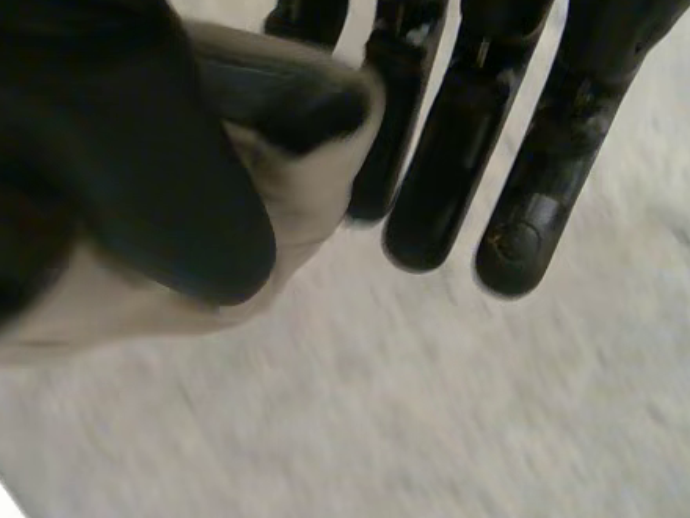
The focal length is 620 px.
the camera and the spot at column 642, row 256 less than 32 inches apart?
Yes
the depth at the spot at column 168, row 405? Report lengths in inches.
20.0 inches
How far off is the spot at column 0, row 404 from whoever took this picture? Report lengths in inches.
20.3 inches
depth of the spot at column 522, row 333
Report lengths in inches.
19.8 inches
